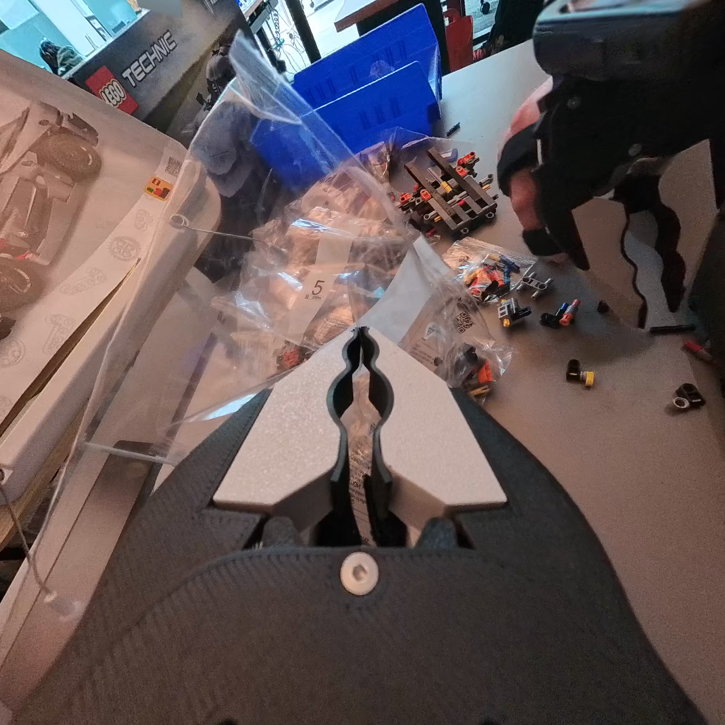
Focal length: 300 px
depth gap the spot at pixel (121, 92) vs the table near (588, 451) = 13.6 cm
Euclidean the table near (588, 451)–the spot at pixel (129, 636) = 25.5 cm
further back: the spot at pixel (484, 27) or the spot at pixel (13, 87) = The spot at pixel (484, 27)
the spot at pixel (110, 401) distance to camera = 47.3 cm
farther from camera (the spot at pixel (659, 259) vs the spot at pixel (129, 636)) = The spot at pixel (659, 259)
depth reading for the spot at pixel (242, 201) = 50.9 cm
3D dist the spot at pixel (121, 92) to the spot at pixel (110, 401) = 40.8 cm
